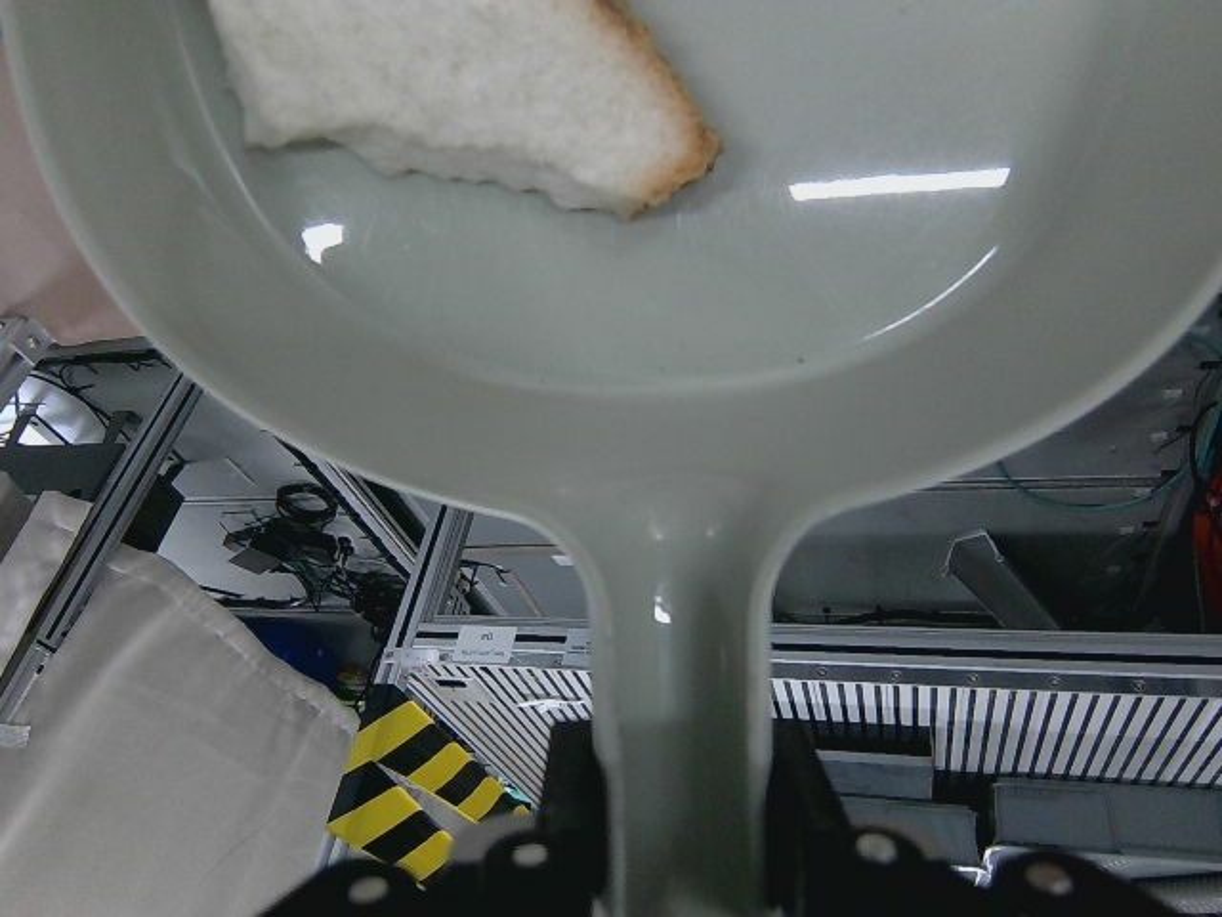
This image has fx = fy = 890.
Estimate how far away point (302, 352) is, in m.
0.169
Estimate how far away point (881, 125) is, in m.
0.187
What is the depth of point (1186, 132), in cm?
16.3
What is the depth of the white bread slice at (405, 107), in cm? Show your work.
Real size: about 9.2 cm
Edges: (243, 107), (695, 107)
Size in pixels = 695 - 243 = 452 px
Depth = focal length * real size / size in pixels = 890 * 9.2 / 452 = 18.1 cm
